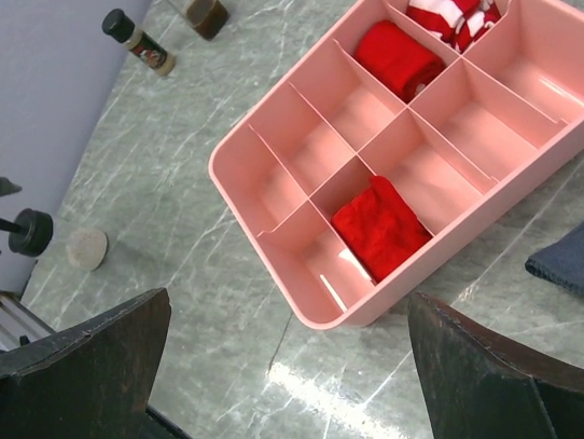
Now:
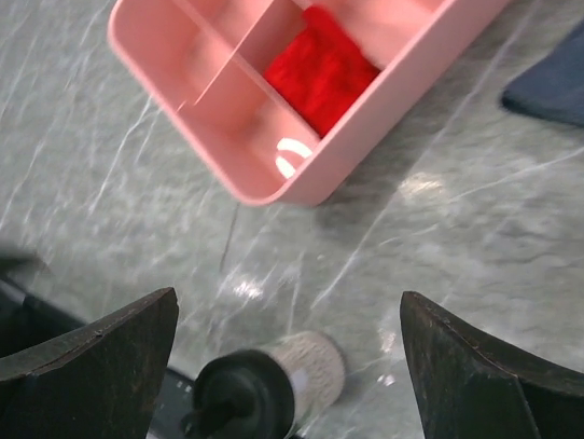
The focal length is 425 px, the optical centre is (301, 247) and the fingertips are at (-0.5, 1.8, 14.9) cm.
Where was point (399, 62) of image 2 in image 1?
[448, 232]
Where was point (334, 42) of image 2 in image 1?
[393, 204]
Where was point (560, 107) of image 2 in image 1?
[575, 282]
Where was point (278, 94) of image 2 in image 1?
[343, 237]
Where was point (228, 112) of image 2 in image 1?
[296, 239]
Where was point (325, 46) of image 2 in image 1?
[385, 204]
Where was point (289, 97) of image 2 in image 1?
[352, 241]
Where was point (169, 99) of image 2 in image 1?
[250, 226]
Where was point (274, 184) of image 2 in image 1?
[330, 311]
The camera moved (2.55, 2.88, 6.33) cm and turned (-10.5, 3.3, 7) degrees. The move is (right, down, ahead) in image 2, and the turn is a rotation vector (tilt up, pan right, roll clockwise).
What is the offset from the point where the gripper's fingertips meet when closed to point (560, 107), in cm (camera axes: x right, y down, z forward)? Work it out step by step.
Same point in image 1: (575, 282)
Lens distortion: small
Without the rotation = (575, 282) rotated by (10.5, -3.3, -7) degrees = (541, 173)
Shift in y = 173 - 107 = 66 px
Pixels from centre = 173 - 247 = -74 px
Depth = (focal length * move down - pixels from centre * move ahead) / shift = (425 * 2.88 - (-74) * 6.33) / 66 = (1224 - (-468.42)) / 66 = 1692.42 / 66 = 25.6 cm
Right of the camera: about 15.8 cm
Down from the camera: about -8.5 cm
Offset = (right, down, depth) - fingertips = (15.8, -8.5, 25.6) - (-0.5, 1.8, 14.9) = (16.3, -10.3, 10.7) cm
If I closed now, would that point be between the fingertips? no
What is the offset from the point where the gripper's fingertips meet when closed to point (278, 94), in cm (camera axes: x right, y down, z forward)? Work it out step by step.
Same point in image 1: (343, 237)
Lens distortion: small
Without the rotation = (343, 237) rotated by (10.5, -3.3, -7) degrees = (313, 155)
Shift in y = 155 - 94 = 61 px
Pixels from centre = 155 - 247 = -92 px
Depth = (focal length * move down - pixels from centre * move ahead) / shift = (425 * 2.88 - (-92) * 6.33) / 61 = (1224 - (-582.36)) / 61 = 1806.36 / 61 = 29.6 cm
Right of the camera = (x - centre x) * depth / focal length = (278 - 301) * 29.6 / 425 = -1.6 cm
Down from the camera = (y - centre y) * depth / focal length = (94 - 247) * 29.6 / 425 = -10.7 cm
Offset = (right, down, depth) - fingertips = (-1.6, -10.7, 29.6) - (-0.5, 1.8, 14.9) = (-1.1, -12.5, 14.7) cm
If I closed now, would that point be between the fingertips? no
